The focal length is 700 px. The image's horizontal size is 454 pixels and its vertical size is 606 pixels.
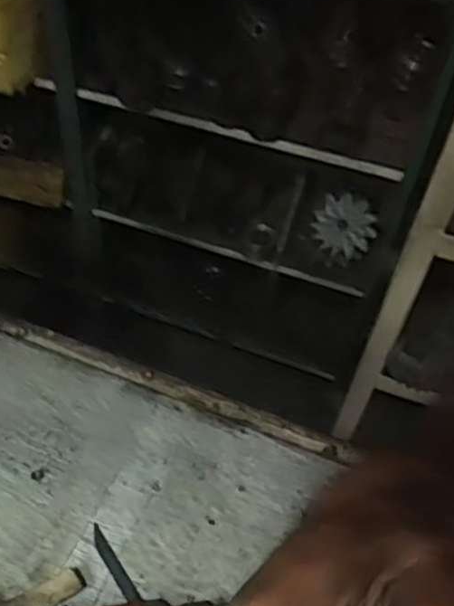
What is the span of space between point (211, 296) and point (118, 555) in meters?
1.149

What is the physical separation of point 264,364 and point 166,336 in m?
0.259

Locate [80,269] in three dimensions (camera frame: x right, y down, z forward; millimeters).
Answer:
(-363, -76, 1719)

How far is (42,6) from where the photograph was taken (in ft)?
4.054

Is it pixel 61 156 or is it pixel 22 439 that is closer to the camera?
pixel 22 439

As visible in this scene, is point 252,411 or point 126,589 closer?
point 126,589

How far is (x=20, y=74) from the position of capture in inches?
49.94

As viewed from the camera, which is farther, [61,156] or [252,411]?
[61,156]

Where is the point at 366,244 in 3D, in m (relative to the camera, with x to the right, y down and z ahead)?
(0.274, -0.107, 1.534)

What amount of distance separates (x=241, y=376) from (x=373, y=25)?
88.2 centimetres

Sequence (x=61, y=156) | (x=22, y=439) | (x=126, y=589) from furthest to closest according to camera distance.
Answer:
1. (x=61, y=156)
2. (x=22, y=439)
3. (x=126, y=589)

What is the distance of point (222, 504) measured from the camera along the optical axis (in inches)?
24.97

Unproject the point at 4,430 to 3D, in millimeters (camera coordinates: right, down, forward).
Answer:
(-216, 125, 653)

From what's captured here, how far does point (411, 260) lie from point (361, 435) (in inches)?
16.87

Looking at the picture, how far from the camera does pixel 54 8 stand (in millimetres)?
1229

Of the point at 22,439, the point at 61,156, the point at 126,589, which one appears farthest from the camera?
the point at 61,156

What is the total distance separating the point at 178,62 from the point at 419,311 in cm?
57.6

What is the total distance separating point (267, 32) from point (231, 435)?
75.1 centimetres

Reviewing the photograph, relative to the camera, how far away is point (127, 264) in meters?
1.690

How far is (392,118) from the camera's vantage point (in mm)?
1340

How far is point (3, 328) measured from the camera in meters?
0.738

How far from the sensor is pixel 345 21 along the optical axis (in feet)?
3.823

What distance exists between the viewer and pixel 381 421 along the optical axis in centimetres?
139.5
